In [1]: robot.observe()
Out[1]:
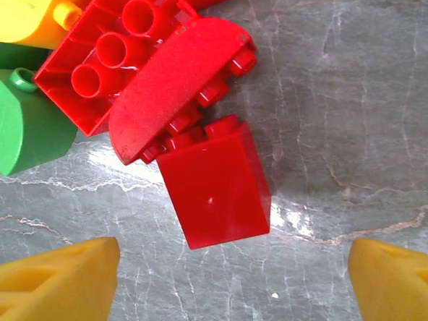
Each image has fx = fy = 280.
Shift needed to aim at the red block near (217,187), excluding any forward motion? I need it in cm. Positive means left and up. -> [+0.6, +1.5]
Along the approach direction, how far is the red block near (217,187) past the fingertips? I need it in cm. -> 1.5
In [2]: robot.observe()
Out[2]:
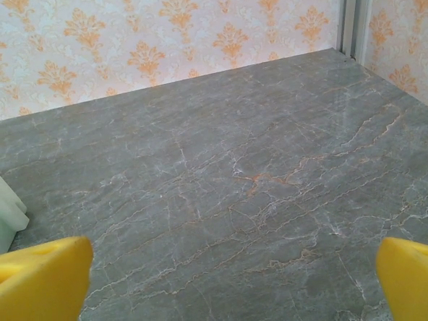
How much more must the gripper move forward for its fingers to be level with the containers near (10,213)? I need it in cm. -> 11.5
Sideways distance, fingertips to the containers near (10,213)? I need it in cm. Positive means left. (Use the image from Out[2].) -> +18.5
